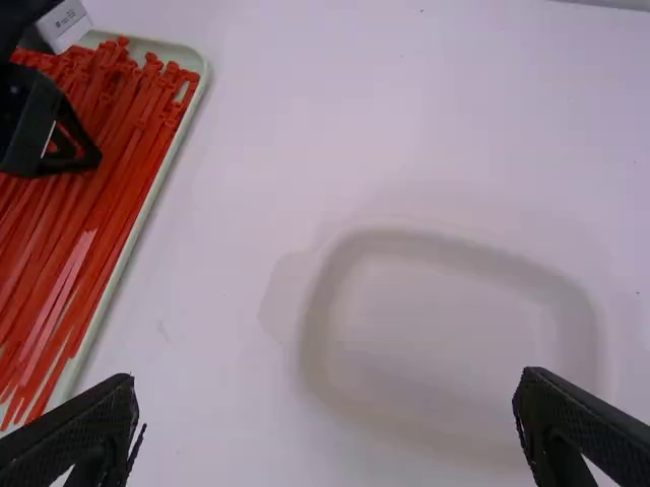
### I need to know which of the spot at (313,429) and the spot at (619,149) is farther from the camera.
spot at (619,149)

### The spot at (313,429) is how far from the spot at (623,202) in metres?
0.287

### What's the range from the camera to the spot at (623,202) in metres?
0.302

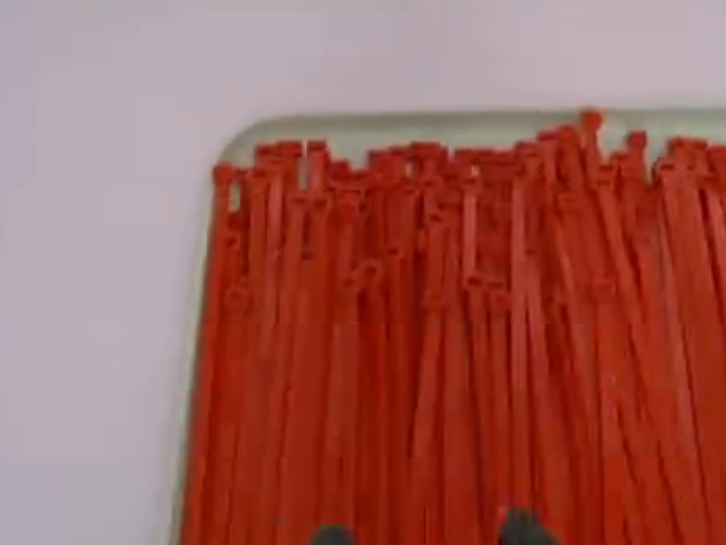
### I need to know which of the spot at (192,207) and the spot at (105,491) is farther from the camera.
spot at (192,207)

### The spot at (55,113) is how far from the spot at (472,301) in metres?
0.226

### What's the range from the camera to the spot at (55,113) in metres?
0.401

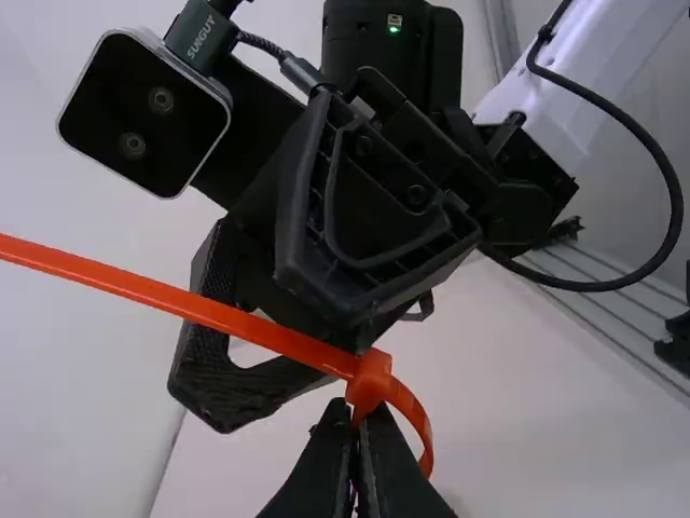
### I need to know which of the spot at (410,123) and the spot at (335,442) is farther from the camera.
spot at (410,123)

### The spot at (670,387) is how far from the spot at (529,260) in metres?
0.346

### What's the range from the camera to the spot at (584,25) in metres?
0.231

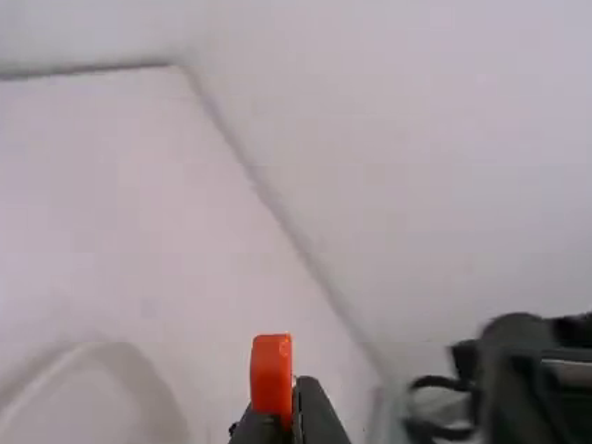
### I need to know which of the spot at (124,137) and the spot at (17,425) is farther from the camera.
spot at (124,137)

### The spot at (381,92) is how far from the spot at (124,137) in metres?
0.411

### What's the range from the camera to the spot at (239,122) in metres?
0.955

